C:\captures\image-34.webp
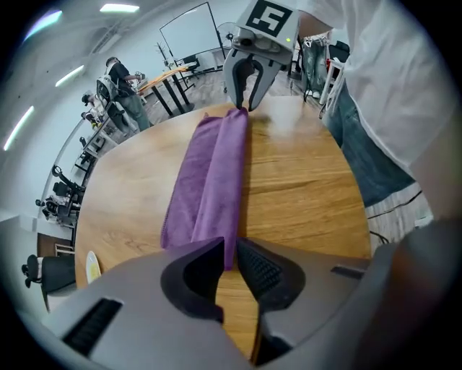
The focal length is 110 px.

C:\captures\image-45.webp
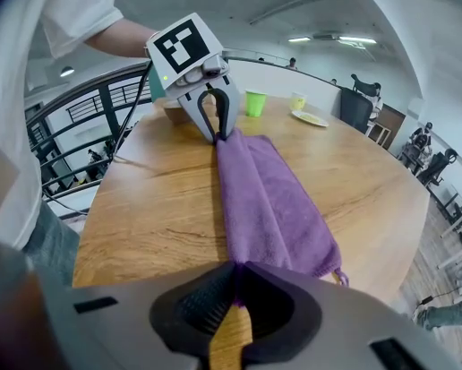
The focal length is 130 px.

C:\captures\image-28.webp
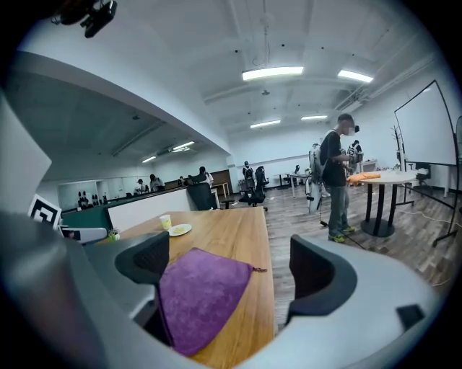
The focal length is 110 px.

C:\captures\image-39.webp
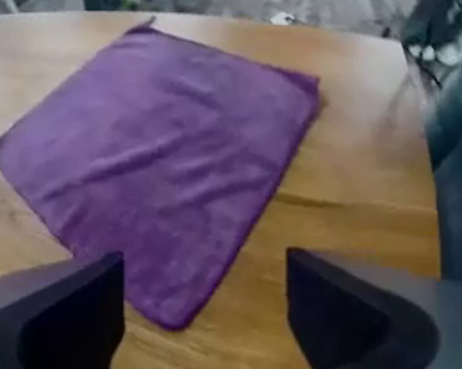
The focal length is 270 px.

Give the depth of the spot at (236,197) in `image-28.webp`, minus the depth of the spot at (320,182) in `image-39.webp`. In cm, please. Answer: 428.3 centimetres.
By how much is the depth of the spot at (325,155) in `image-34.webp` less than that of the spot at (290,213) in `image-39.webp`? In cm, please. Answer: 7.5 centimetres.
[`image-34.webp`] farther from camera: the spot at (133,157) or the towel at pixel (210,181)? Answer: The spot at (133,157).
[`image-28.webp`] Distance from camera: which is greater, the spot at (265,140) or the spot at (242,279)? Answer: The spot at (265,140).
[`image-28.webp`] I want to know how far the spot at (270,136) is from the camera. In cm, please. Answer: About 466.5 centimetres.
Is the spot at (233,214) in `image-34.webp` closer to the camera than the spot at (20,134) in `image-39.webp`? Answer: Yes.
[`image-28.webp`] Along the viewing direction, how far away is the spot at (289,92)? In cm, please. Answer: About 267.1 centimetres.
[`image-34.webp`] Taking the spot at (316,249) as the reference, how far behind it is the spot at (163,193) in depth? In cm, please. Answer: About 7.6 centimetres.
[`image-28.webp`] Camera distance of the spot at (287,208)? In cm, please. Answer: About 247.9 centimetres.
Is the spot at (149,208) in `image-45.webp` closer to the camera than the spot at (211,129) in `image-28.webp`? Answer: Yes.
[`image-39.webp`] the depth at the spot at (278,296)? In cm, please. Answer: About 19.7 centimetres.
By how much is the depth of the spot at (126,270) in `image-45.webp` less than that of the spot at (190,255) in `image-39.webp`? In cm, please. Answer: 11.4 centimetres.
